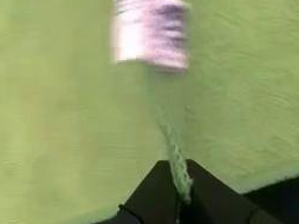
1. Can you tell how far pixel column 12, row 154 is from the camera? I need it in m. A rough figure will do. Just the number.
0.21
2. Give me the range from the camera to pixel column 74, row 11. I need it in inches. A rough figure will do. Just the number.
8
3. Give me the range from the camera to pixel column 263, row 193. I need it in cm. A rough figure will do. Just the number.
17
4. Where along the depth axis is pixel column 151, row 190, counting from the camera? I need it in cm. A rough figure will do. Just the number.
8
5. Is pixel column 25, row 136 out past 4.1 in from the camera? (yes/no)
yes
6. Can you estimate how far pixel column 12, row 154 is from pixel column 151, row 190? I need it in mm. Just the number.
144
